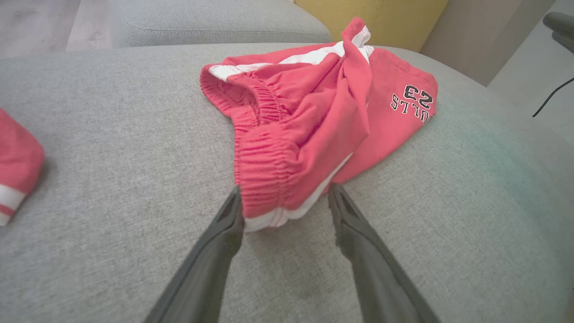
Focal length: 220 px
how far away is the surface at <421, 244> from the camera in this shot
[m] 0.144
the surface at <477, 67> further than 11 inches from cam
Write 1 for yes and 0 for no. 1
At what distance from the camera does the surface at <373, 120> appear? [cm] 20.5
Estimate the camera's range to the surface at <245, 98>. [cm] 17.1
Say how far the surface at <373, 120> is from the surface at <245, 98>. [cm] 11.9
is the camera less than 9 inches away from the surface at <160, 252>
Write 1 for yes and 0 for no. 1
